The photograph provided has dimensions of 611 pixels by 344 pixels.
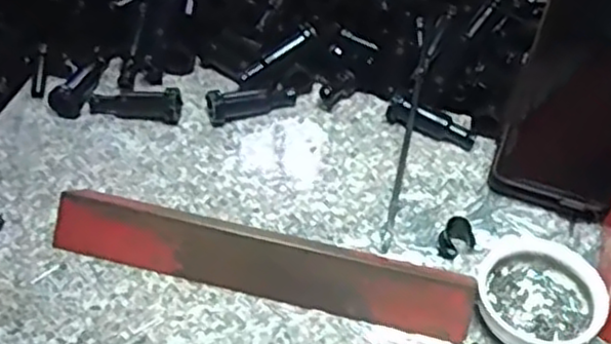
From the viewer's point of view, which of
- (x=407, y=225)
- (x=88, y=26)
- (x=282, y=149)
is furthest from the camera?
(x=88, y=26)

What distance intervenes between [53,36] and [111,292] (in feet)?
0.797

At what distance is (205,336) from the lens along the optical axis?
435 mm

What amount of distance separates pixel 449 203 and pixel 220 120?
0.179m

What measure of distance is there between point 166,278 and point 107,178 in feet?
0.339

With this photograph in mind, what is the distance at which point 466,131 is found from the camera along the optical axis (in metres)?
0.552

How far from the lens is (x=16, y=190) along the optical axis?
0.515m

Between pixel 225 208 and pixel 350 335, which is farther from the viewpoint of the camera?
pixel 225 208

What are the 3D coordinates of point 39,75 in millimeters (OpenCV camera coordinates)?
(-210, -76, 588)

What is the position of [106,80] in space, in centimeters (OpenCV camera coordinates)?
(-15.9, -7.3, 59.2)

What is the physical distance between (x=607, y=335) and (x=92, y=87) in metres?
0.410

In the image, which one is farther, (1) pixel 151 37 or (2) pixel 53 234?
(1) pixel 151 37

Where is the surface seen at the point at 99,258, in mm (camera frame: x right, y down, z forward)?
(-131, 55, 470)

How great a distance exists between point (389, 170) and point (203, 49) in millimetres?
184

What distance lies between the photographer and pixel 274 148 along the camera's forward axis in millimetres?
548

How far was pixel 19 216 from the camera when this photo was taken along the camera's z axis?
0.498 metres

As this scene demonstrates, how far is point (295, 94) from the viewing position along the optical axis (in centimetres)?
57.9

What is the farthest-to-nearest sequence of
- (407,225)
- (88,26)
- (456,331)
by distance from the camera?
(88,26) > (407,225) > (456,331)

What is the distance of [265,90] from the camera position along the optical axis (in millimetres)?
576

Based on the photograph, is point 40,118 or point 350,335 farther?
point 40,118

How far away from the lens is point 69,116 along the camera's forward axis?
564mm

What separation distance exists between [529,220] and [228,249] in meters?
0.207

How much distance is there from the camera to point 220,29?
1.954 feet
